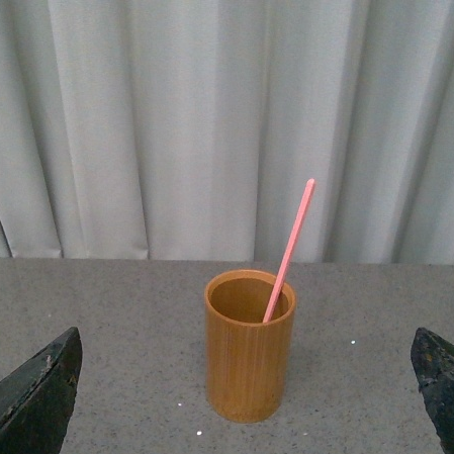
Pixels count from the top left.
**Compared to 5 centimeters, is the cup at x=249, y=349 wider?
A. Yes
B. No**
A

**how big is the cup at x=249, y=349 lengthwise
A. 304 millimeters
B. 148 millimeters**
B

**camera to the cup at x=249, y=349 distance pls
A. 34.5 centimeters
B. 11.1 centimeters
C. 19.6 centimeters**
A

